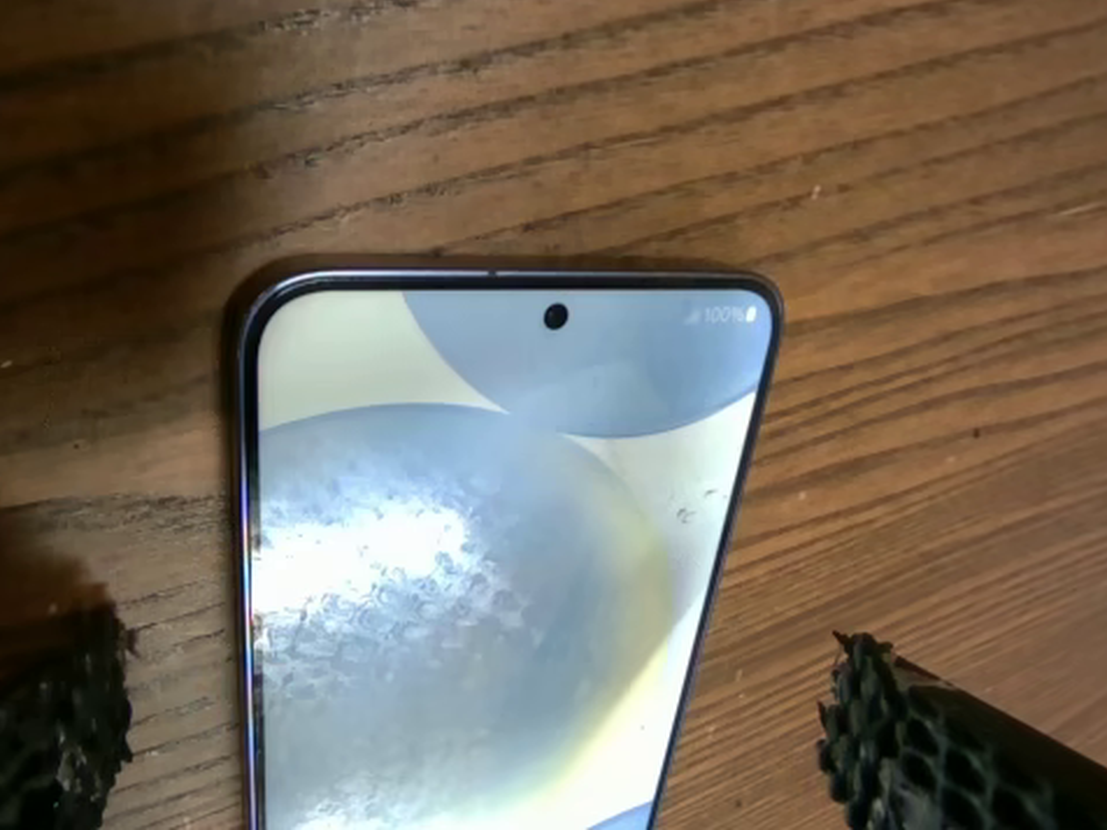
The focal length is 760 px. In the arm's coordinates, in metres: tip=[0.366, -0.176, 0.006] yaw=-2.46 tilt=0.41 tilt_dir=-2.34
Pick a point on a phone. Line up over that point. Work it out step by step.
Phone: at (494, 415)
Spot straight below the gripper: (438, 615)
Error right in the picture ~ 0.008 m
Error up in the picture ~ 0.030 m
Picture right, in the arm's axes = (cos(yaw), sin(yaw)) = (cos(-2.46), sin(-2.46)) = (-0.777, -0.630)
Picture up, in the arm's axes = (-sin(yaw), cos(yaw)) = (0.630, -0.777)
Move = error right * picture right + error up * picture up = 0.008 * (-0.777, -0.630) + 0.030 * (0.630, -0.777) = (0.013, -0.028) m
New position = tip + move = (0.366, -0.176) + (0.013, -0.028) = (0.379, -0.204) m
Distance to move = sqrt(0.013**2 + (-0.028)**2) = 0.031 m
Lined up to begin with (within 0.02 m)? 0.031 >= 0.02, so no
